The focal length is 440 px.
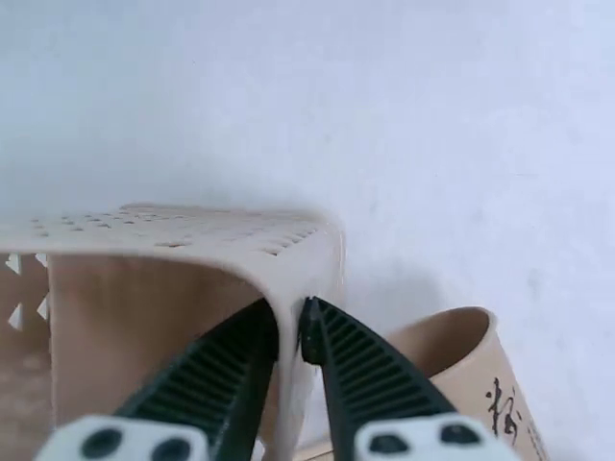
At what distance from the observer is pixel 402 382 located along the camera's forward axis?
3.58 inches

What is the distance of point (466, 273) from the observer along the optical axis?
25.1 cm

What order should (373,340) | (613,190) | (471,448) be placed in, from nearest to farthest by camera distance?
1. (471,448)
2. (373,340)
3. (613,190)

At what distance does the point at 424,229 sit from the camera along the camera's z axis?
10.12 inches

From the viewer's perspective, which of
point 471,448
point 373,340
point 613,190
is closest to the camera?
point 471,448

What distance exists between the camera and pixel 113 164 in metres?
0.298

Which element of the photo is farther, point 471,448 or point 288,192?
point 288,192

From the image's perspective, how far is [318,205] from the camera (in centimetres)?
27.0

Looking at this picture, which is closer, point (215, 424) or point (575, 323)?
point (215, 424)

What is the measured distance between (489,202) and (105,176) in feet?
0.812

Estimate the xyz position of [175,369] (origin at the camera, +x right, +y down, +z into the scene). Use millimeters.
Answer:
(-27, 31, 93)

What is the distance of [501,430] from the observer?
17.5 cm

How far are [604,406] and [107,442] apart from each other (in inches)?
10.35

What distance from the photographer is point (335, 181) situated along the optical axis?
26.8 centimetres

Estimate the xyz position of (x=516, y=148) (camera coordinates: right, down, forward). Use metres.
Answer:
(0.122, -0.043, 0.250)

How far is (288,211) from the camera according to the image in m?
0.273

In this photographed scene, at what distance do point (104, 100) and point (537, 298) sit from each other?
30.2cm

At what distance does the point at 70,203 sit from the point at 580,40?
0.335 m

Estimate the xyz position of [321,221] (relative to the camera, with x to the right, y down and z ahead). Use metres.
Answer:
(0.012, -0.002, 0.268)

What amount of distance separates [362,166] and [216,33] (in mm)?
133

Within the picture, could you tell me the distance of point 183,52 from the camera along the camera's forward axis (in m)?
0.294

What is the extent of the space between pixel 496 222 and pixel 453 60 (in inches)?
3.87
